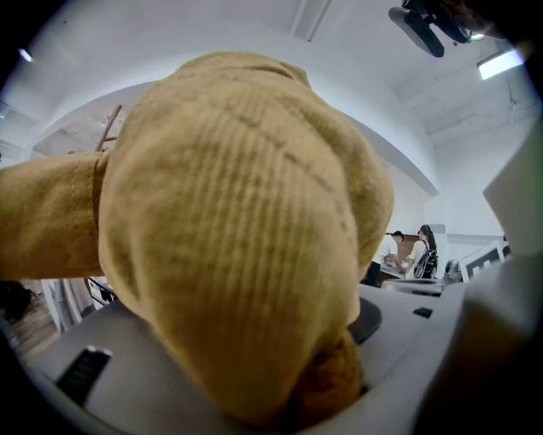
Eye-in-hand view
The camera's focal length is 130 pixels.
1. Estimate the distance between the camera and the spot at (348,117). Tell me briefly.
75.7 centimeters from the camera.
